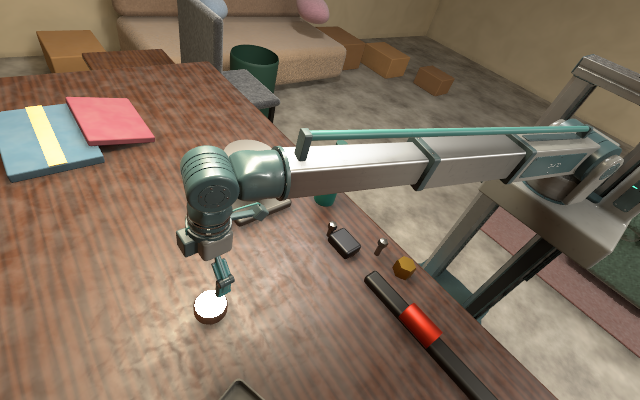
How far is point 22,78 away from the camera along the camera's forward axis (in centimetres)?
113.4

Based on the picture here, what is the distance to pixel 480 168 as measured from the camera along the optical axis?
662 mm

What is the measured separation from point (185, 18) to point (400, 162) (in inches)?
65.27

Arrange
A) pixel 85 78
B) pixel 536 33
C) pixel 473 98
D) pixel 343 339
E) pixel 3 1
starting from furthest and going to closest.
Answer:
pixel 536 33 → pixel 473 98 → pixel 3 1 → pixel 85 78 → pixel 343 339

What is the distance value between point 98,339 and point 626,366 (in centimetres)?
248.0

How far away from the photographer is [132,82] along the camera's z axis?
4.162 feet

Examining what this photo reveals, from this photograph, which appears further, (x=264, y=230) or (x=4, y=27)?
(x=4, y=27)

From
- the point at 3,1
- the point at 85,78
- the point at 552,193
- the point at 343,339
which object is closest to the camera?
the point at 343,339

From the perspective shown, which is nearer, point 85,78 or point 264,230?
point 264,230

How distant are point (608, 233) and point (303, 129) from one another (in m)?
0.902

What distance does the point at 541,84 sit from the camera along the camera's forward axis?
471.8 centimetres

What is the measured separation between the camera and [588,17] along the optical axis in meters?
4.123

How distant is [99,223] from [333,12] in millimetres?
4250

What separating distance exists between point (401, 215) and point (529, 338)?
0.986 meters

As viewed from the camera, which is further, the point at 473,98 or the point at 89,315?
the point at 473,98

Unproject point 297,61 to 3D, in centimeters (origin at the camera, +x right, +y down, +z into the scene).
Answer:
(-20.4, -125.7, 298.9)

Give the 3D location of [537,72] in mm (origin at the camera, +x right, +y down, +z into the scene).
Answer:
(3108, -1822, 4709)

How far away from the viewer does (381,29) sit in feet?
16.297

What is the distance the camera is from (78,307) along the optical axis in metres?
0.657

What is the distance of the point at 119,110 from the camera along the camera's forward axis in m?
1.081

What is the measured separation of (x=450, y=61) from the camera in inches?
197.73

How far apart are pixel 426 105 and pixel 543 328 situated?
2.534m

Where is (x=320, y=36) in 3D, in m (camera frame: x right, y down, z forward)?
(0.005, -1.661, 3.347)
